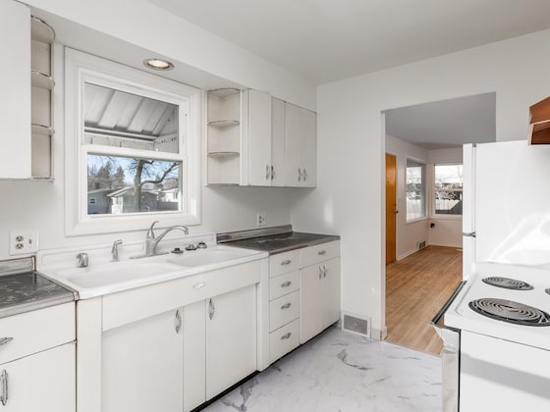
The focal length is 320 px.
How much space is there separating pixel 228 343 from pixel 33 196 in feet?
4.49

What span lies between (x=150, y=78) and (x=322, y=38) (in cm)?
122

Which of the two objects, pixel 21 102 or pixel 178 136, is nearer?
pixel 21 102

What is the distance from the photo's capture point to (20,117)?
4.49ft

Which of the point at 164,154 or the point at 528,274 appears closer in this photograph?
the point at 528,274

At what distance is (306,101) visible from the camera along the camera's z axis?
10.1 ft

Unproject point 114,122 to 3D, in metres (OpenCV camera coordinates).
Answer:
(-1.03, -0.54, 2.09)

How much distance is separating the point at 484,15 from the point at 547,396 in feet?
6.77

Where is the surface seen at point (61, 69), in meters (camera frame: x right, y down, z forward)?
(-1.17, -0.75, 1.79)

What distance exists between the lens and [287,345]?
96.4 inches

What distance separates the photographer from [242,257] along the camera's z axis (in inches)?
82.7

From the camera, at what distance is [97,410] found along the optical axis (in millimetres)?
1398

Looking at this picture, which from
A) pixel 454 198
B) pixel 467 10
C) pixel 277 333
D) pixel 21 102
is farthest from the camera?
pixel 454 198

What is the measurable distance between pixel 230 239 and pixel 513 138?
2.20 metres

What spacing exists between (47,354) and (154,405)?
65 cm

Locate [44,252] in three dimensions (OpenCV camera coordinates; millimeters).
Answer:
(-1219, 247, 1718)

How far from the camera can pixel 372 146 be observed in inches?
113

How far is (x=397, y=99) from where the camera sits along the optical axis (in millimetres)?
2750

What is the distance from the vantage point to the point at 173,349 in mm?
1724

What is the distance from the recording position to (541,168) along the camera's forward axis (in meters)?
1.62

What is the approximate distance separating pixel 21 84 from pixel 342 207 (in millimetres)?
2460

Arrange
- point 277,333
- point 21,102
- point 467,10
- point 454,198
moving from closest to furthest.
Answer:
1. point 21,102
2. point 467,10
3. point 277,333
4. point 454,198

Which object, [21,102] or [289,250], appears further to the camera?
[289,250]
